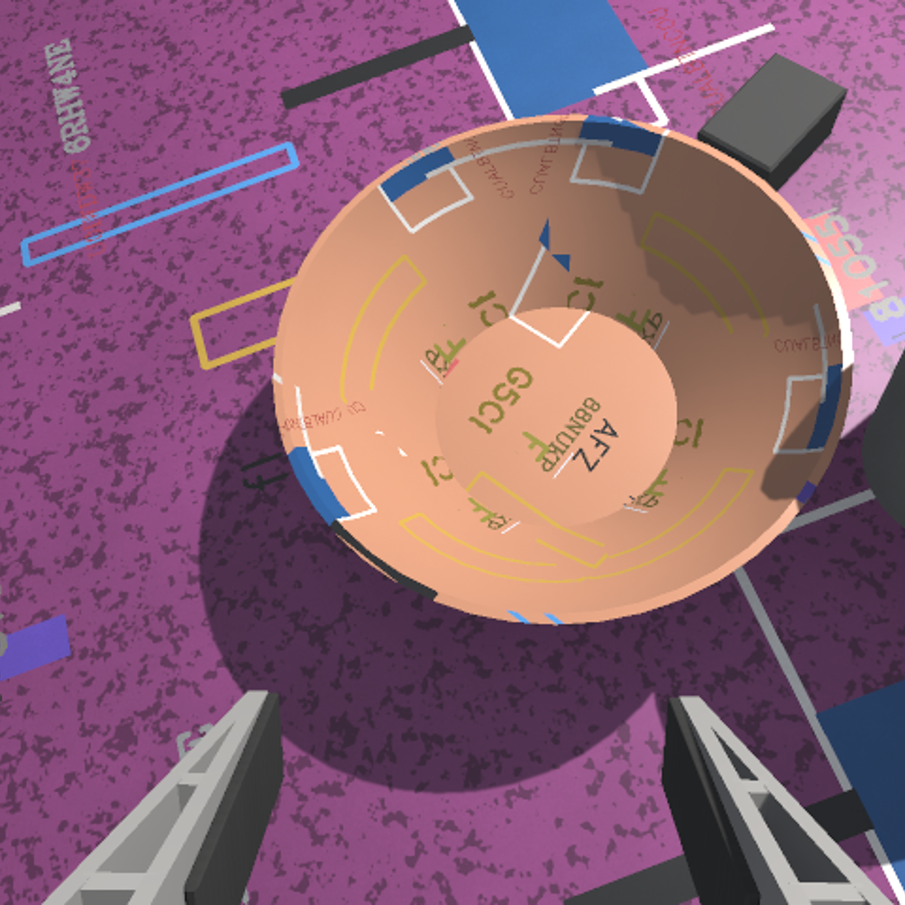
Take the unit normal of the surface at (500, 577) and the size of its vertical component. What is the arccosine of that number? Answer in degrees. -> 54 degrees.
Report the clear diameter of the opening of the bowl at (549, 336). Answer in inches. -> 4.8 inches.
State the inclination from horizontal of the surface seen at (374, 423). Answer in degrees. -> 52 degrees.
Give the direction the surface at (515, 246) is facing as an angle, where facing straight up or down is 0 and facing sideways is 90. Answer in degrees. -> 51 degrees.
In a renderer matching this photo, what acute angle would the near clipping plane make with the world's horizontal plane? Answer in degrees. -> 23 degrees.
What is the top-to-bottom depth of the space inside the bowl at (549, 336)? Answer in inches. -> 1.6 inches.
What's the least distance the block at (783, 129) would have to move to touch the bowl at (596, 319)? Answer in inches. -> 1.5 inches.
